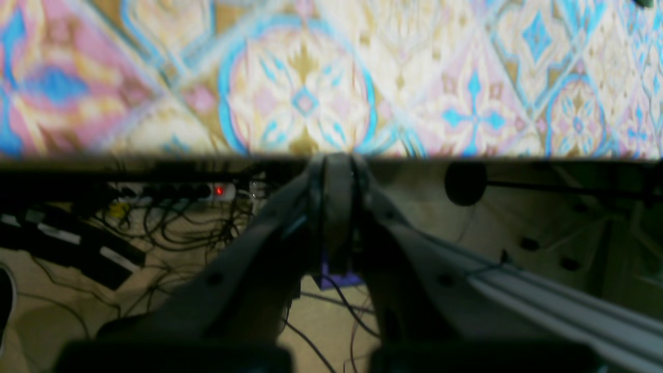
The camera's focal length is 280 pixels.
Operator: the camera and the spot at pixel (301, 108) more than 40 centimeters apart? Write 1 for yes and 0 for no.
Robot: 0
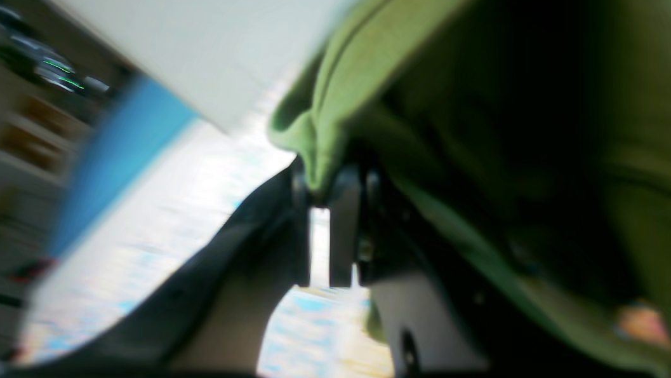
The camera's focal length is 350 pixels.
Operator: the camera and the spot at pixel (266, 33) more than 20 centimeters apart? Write 1 for yes and 0 for no.
Robot: 1
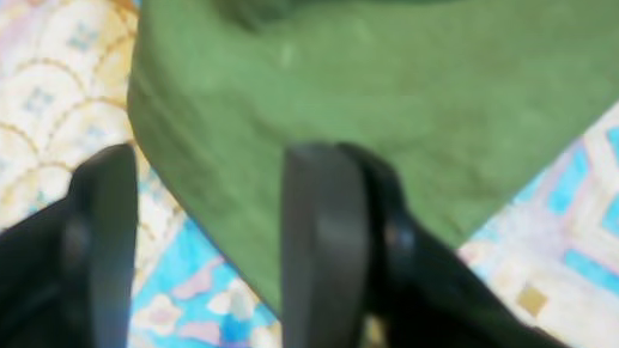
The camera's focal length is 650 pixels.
Operator: the camera and the spot at pixel (416, 73) more than 10 centimeters apart? Write 1 for yes and 0 for no.
Robot: 1
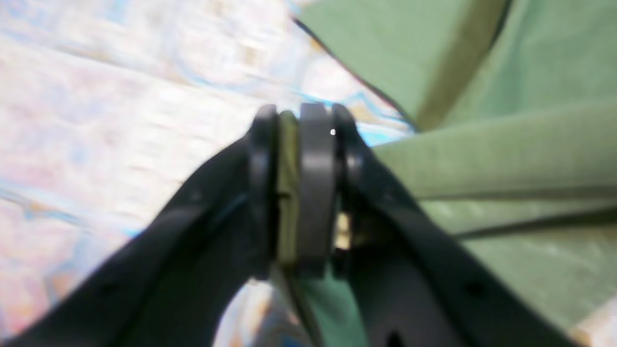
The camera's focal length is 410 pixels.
Operator: the camera and the spot at pixel (101, 72) more than 50 centimeters apart? Write 1 for yes and 0 for no.
Robot: 0
